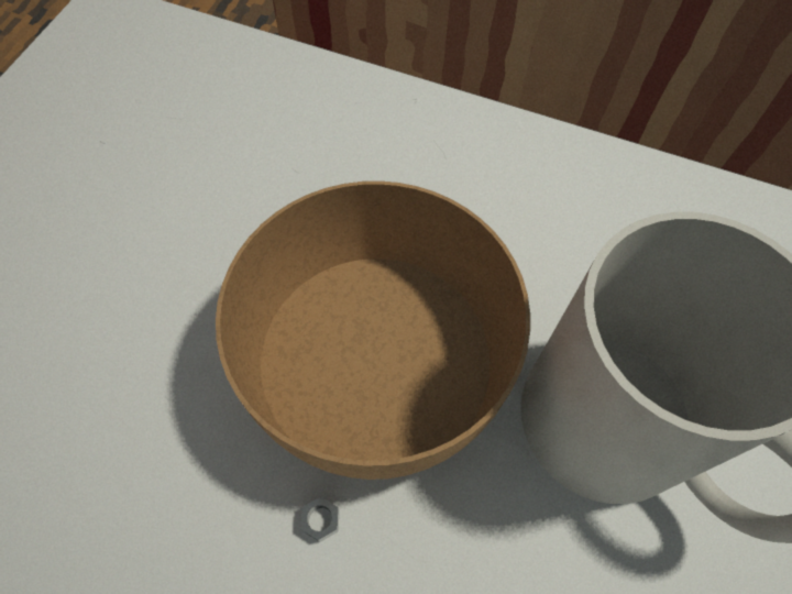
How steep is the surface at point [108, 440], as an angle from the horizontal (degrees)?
0
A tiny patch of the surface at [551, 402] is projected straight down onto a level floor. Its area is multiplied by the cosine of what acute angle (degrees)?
90
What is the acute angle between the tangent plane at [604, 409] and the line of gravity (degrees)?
0
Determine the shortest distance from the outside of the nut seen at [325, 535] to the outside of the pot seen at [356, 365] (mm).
12
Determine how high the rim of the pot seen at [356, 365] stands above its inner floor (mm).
57
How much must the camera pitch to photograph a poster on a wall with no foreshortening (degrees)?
63
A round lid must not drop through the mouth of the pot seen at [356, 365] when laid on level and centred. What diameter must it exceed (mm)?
128
